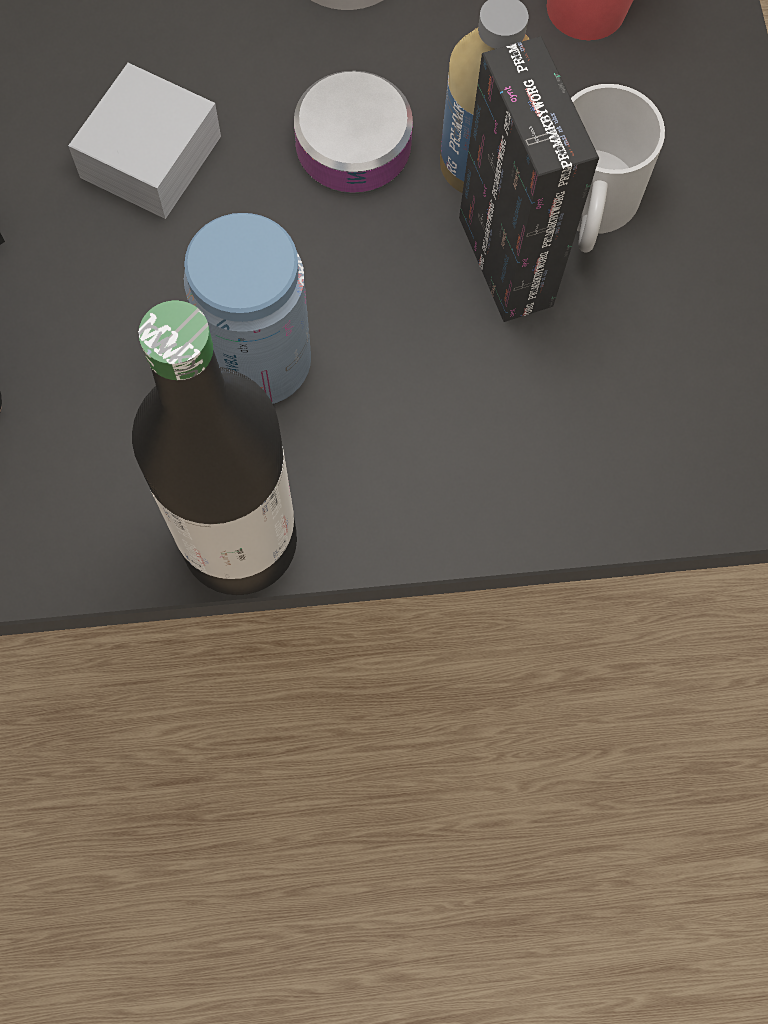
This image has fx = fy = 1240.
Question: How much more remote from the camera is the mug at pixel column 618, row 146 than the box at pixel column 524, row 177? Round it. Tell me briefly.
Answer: The mug at pixel column 618, row 146 is 18 centimeters farther back.

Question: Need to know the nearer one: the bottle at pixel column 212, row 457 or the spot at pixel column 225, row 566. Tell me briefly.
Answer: The bottle at pixel column 212, row 457 is closest.

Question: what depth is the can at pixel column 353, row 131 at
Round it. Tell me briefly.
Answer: 88 centimeters, roughly.

